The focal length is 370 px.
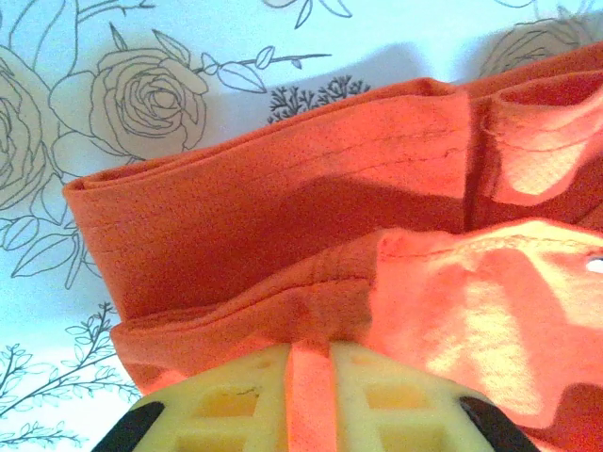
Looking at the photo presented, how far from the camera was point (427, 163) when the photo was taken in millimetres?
91

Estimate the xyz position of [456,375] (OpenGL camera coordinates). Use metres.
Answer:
(0.045, -0.044, -0.108)

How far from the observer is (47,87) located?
3.22 inches

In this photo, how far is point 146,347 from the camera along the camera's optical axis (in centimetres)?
9.0

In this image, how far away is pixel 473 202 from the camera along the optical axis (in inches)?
3.88

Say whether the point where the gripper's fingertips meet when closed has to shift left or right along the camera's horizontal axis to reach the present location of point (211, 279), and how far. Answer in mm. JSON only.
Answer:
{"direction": "left", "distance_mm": 26}

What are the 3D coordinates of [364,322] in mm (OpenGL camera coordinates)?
(15, -24, -90)

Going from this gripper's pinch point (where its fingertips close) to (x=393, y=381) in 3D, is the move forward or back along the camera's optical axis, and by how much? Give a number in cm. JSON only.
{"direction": "back", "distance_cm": 2.3}

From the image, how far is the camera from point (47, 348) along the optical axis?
9.9 cm

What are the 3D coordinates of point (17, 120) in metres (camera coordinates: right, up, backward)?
(-0.065, 0.024, -0.082)

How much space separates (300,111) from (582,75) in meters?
0.071

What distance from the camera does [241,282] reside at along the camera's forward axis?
0.096 meters

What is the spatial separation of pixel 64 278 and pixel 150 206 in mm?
34

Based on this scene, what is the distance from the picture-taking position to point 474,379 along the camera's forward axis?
0.110m

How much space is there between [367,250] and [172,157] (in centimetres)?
5.1

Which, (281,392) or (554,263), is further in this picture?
(554,263)

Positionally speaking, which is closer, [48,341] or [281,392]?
[281,392]

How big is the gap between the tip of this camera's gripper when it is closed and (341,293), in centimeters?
2.1

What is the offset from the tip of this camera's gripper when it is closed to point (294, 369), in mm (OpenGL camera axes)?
(-4, -2, 0)

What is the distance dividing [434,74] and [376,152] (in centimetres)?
3.0

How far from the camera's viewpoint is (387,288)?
0.093m

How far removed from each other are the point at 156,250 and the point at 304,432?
0.064 metres

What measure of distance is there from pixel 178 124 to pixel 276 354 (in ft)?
0.195

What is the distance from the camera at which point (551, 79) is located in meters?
0.092
